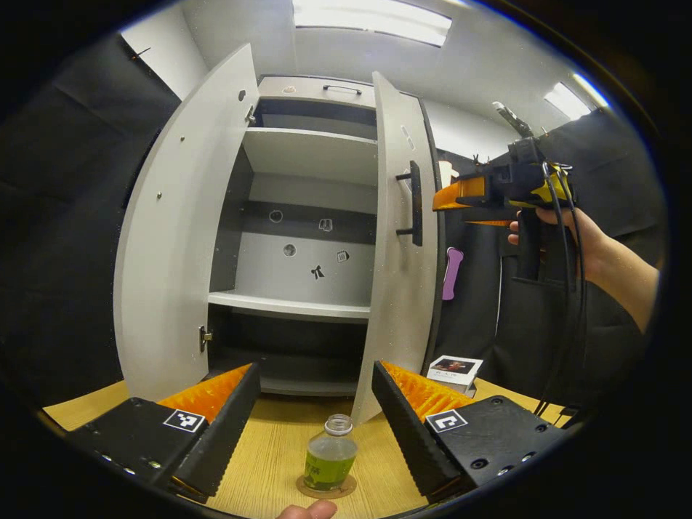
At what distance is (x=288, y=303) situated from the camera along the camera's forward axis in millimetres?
466

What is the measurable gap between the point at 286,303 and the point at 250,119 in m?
0.501

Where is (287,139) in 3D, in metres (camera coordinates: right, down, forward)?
(-0.135, -0.334, 0.491)

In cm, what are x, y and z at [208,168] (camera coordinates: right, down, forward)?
(-21.7, -17.0, 30.7)

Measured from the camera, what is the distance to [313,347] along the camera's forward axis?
0.671 metres

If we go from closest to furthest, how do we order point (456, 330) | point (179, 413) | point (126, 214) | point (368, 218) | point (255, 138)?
point (179, 413), point (126, 214), point (255, 138), point (368, 218), point (456, 330)

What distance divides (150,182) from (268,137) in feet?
1.306

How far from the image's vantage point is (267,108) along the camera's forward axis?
509 mm

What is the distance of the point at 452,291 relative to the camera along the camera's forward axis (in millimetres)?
1031

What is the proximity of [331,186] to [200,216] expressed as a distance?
48.0 cm

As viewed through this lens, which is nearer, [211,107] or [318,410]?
[211,107]

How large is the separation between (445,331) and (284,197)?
953mm

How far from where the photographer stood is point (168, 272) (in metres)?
0.235

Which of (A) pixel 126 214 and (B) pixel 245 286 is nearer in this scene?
(A) pixel 126 214

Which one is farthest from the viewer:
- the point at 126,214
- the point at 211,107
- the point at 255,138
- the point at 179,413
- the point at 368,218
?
the point at 368,218

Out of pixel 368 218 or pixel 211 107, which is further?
pixel 368 218

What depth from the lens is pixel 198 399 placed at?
7.7 cm

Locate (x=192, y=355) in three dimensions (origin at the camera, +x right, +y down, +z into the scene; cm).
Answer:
(-25.6, 18.7, 30.6)

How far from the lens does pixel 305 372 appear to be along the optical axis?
513mm

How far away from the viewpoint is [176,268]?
25.8 centimetres

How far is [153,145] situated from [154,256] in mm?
144

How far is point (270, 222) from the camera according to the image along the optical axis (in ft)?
2.208

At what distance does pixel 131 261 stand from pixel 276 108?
1.990 feet
